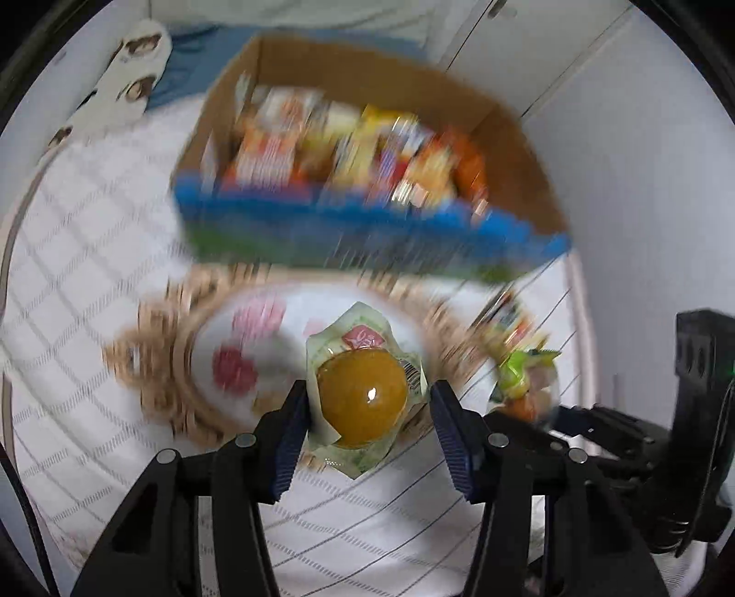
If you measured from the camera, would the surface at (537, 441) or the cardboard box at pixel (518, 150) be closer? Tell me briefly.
The surface at (537, 441) is closest.
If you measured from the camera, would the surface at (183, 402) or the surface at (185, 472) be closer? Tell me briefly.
The surface at (185, 472) is closest.
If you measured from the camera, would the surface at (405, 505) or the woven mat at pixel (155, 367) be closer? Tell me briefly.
The woven mat at pixel (155, 367) is closest.
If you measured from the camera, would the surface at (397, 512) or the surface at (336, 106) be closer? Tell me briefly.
The surface at (397, 512) is closest.
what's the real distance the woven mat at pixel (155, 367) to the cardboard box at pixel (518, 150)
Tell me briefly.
approx 0.452 metres
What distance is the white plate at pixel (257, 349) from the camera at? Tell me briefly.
The depth is 0.236 metres.
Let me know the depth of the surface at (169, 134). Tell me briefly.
Somewhere near 0.223 metres.
